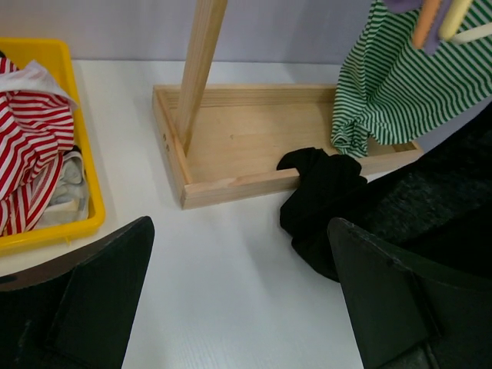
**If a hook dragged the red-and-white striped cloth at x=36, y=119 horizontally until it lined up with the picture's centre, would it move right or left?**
right

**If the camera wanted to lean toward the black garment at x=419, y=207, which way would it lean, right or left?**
right

